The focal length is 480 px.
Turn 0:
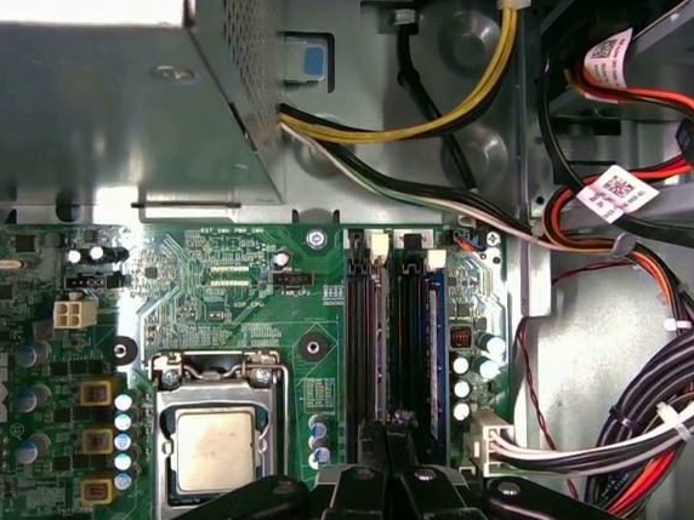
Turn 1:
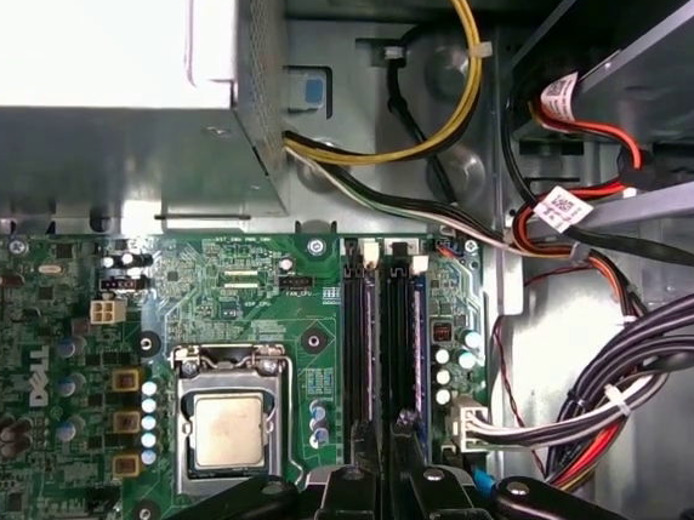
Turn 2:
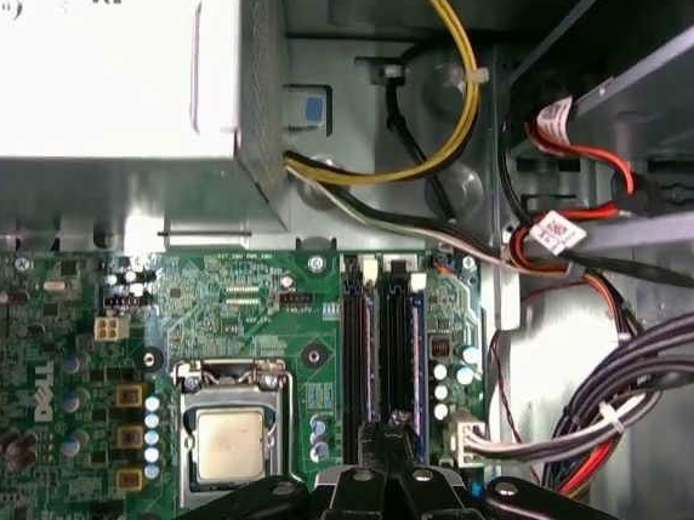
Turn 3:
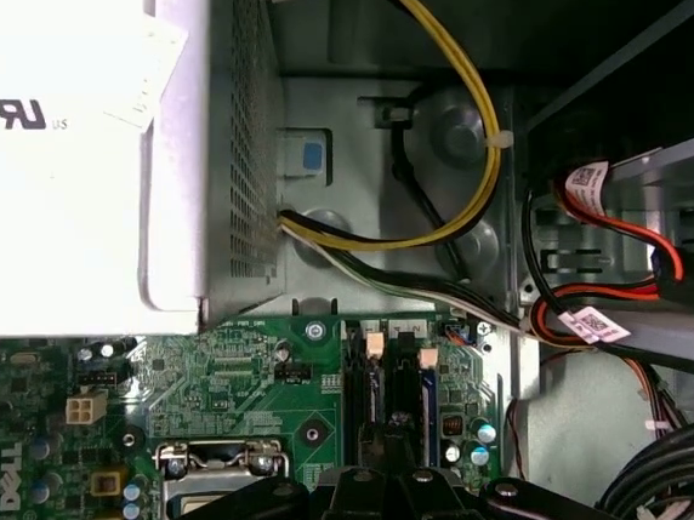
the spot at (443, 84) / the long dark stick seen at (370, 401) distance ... 146 mm
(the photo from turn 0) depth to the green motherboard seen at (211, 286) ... 192 mm
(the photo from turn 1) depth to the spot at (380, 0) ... 221 mm
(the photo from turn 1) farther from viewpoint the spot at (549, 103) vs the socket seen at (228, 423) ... the socket seen at (228, 423)
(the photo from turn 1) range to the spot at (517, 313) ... 234 mm
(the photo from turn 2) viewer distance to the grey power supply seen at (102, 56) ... 85 mm
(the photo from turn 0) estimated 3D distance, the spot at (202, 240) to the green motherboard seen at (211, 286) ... 19 mm
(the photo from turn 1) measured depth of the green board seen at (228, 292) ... 221 mm
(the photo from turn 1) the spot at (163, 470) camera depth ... 215 mm
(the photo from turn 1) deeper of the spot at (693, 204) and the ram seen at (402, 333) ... the ram seen at (402, 333)
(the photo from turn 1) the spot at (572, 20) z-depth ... 180 mm
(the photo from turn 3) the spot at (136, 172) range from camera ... 63 mm
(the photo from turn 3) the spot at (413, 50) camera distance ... 191 mm
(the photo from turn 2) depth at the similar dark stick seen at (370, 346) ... 220 mm
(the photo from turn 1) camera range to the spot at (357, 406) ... 214 mm
